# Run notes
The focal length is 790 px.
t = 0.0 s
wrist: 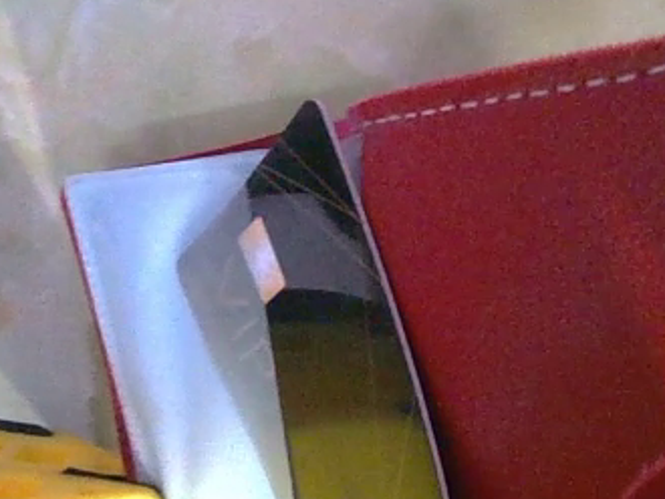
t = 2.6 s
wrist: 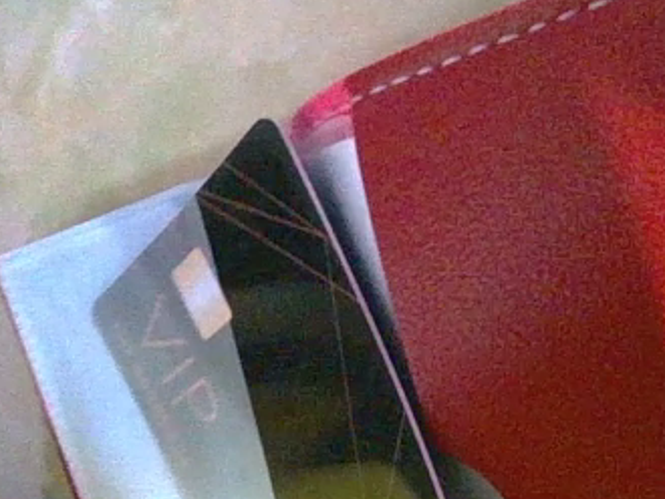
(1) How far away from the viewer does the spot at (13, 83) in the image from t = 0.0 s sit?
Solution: 19.2cm
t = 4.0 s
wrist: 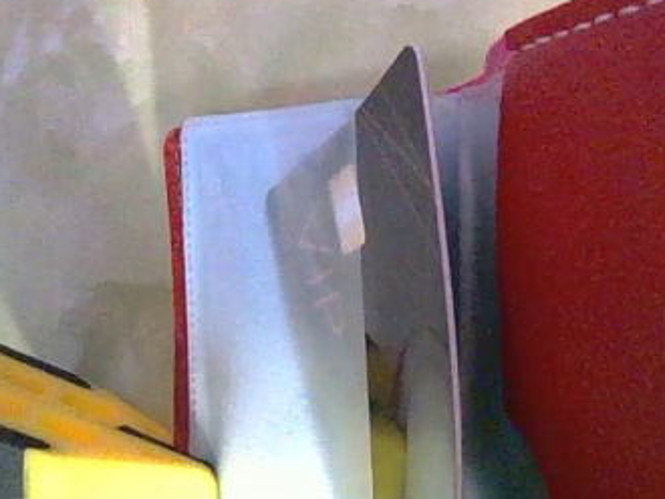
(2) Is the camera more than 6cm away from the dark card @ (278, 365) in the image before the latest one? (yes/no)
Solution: yes
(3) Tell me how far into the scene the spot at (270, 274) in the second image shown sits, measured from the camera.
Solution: 10.6cm
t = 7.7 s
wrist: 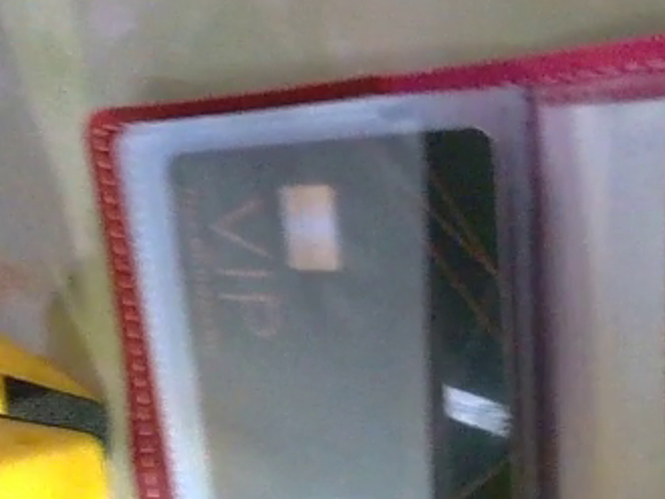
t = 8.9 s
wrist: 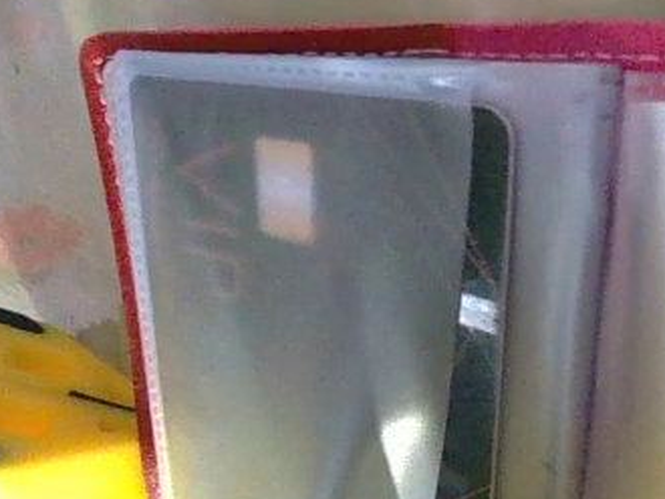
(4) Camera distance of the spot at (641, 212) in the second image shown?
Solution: 7.6cm
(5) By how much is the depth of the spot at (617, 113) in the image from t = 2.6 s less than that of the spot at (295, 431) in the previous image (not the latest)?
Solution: 3.6cm
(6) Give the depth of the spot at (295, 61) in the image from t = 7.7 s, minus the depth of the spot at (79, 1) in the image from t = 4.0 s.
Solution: -7.4cm
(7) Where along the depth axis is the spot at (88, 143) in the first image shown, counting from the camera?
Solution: 17.6cm
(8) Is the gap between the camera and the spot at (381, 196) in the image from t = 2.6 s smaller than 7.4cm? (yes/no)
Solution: no
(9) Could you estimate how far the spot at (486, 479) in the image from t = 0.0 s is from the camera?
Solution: 8.7cm
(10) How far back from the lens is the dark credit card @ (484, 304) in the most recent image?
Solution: 7.7cm
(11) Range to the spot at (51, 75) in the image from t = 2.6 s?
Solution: 15.8cm
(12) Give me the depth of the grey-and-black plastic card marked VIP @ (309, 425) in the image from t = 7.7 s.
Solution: 11.1cm
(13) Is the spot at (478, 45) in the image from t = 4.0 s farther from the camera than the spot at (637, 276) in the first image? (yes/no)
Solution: yes
